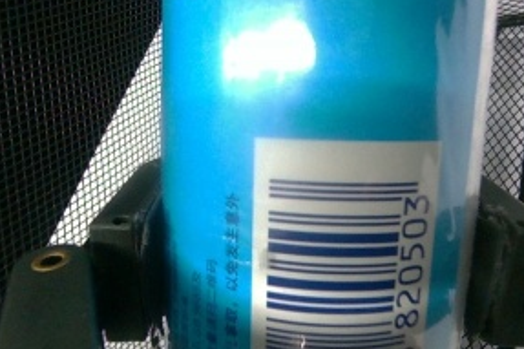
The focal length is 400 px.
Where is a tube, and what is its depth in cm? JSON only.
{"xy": [305, 112], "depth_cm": 5.3}
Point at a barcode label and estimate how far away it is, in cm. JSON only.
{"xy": [342, 258], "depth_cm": 5.7}
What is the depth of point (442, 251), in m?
0.063
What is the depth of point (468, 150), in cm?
6.2
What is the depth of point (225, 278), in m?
0.061
